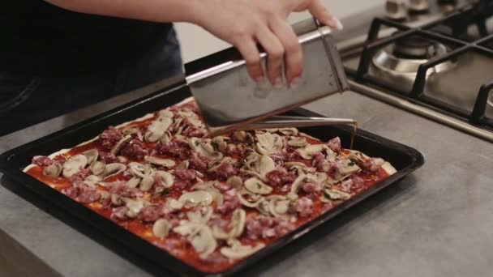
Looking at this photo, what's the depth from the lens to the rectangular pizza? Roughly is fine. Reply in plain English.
Its depth is about 1192mm.

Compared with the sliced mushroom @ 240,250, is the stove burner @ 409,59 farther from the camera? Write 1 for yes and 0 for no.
1

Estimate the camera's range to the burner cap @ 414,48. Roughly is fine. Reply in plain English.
Roughly 1507mm.

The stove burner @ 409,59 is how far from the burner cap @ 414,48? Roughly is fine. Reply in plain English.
~19mm

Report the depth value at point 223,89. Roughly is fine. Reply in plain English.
I'd estimate 1141mm.

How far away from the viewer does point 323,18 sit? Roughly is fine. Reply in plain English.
It's 1166mm away.

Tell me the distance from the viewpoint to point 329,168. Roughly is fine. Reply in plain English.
The camera is 1214mm from point 329,168.

